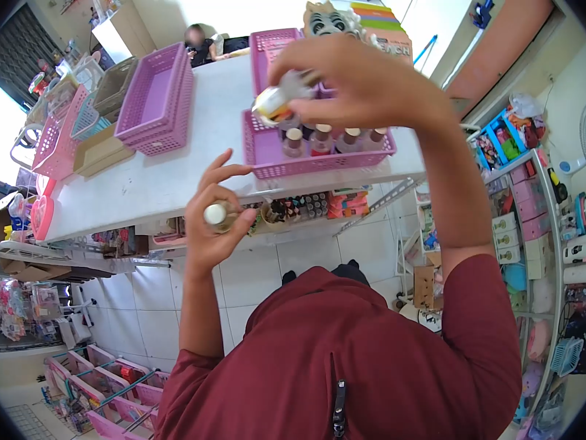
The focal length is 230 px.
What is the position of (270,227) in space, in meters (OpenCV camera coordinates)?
(-0.082, 0.027, 0.828)

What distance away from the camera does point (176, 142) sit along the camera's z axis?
0.385 m

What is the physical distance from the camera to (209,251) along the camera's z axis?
10.46 inches

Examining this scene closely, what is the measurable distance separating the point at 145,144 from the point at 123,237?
21.46 inches

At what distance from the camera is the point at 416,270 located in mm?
882

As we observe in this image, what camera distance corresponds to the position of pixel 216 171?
275 mm

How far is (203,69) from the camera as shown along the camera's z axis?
0.459m

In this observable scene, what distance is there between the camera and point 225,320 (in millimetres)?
1329

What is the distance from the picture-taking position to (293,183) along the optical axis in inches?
15.47

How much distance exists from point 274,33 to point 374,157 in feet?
1.279

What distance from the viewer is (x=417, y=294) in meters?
0.856

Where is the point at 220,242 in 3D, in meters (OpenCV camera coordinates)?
(-0.087, 0.027, 0.264)

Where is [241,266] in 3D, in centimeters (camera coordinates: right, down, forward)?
(-33.1, 29.5, 139.6)

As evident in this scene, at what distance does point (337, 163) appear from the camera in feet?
1.204
